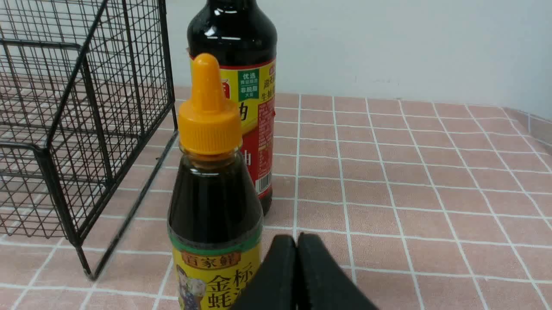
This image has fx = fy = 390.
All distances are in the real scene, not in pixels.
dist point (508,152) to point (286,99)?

approx 0.303m

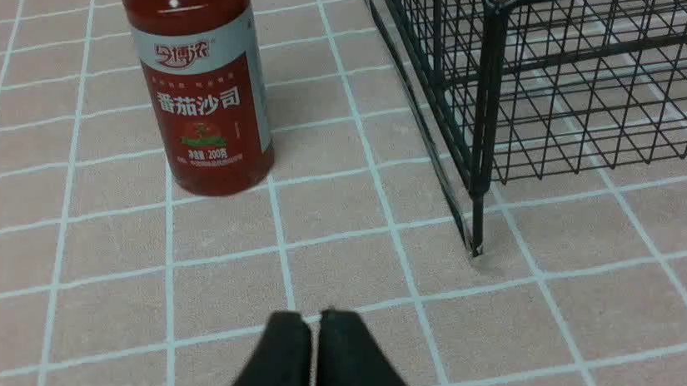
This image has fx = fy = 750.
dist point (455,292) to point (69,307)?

approx 0.151m

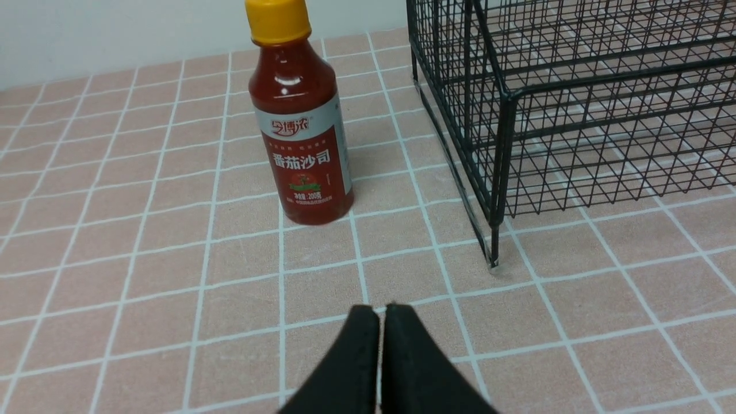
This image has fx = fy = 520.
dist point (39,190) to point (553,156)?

approx 0.379m

